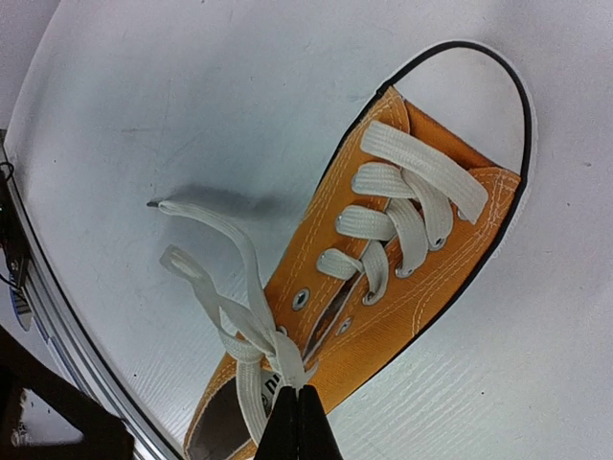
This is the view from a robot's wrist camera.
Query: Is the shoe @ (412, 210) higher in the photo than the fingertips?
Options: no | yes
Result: yes
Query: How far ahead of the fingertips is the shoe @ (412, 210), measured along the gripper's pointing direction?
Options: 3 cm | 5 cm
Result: 5 cm
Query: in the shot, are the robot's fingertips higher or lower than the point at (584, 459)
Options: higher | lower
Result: higher
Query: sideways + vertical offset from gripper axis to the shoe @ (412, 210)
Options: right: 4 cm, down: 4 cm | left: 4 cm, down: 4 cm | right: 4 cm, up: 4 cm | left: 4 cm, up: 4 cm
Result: right: 4 cm, up: 4 cm
